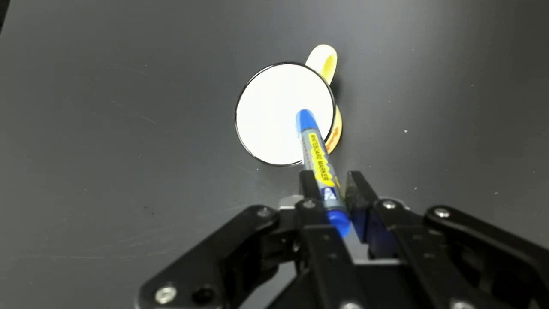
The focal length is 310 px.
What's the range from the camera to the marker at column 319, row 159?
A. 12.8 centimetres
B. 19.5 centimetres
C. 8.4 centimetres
B.
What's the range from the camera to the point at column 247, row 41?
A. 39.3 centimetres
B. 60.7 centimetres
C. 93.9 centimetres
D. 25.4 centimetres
A.
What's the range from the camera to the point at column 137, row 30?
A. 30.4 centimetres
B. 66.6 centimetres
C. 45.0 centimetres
C.
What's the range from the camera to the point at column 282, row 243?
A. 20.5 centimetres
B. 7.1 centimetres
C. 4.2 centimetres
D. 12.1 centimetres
D.
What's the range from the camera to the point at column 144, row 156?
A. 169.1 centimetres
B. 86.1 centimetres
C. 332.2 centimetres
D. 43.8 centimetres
D.
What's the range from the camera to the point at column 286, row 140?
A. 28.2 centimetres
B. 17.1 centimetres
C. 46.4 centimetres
A.
